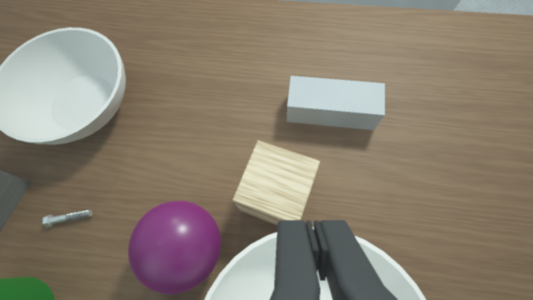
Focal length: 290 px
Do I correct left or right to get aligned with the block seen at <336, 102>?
right
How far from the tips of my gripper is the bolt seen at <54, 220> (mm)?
260 mm
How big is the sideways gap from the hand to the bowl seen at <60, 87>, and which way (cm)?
23.3 cm left
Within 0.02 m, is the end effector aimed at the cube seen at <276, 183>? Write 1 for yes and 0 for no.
0
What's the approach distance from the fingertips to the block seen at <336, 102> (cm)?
17.3 cm
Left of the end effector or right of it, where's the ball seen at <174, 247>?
left
